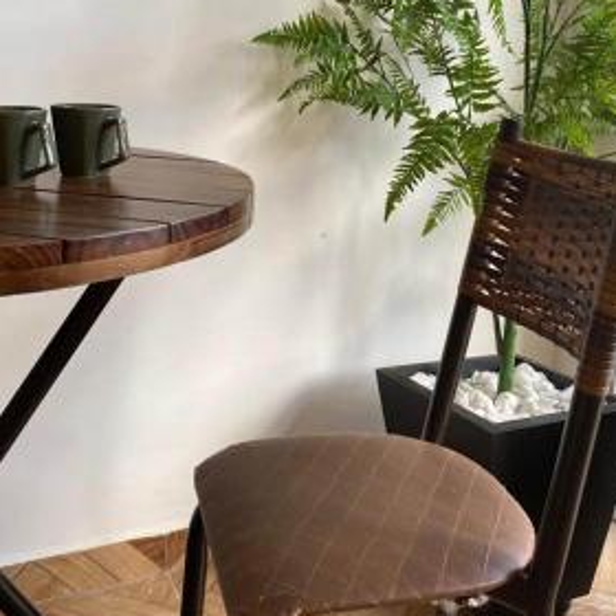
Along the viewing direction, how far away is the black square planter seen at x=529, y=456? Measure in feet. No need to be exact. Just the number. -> 7
